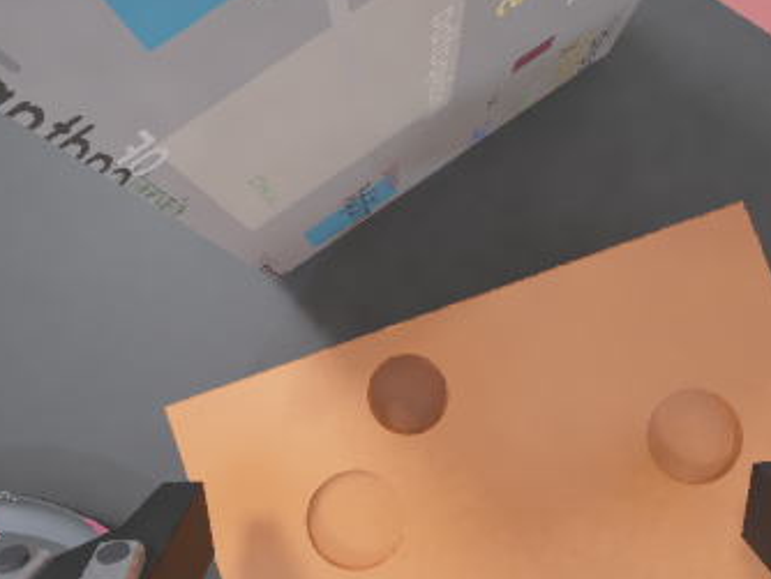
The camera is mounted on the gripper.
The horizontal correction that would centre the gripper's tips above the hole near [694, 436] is 5 cm.
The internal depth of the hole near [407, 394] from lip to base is 1 cm.
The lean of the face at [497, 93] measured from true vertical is 0 deg.
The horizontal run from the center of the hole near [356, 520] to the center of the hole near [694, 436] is 8 cm.
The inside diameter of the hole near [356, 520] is 2 cm.
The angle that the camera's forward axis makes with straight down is 8 deg.
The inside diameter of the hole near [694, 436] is 2 cm.
